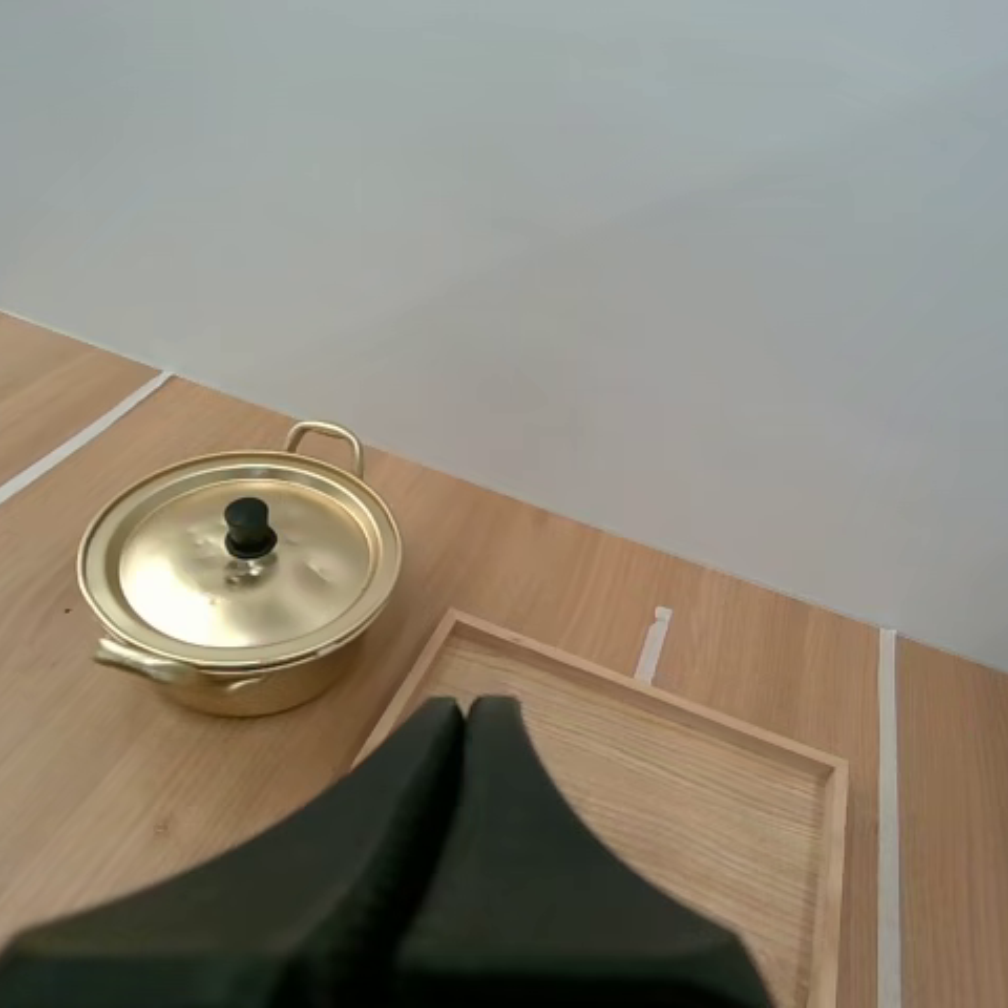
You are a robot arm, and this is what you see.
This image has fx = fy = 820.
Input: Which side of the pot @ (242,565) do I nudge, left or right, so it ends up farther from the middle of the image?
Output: right
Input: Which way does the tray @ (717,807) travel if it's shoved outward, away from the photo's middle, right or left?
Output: right
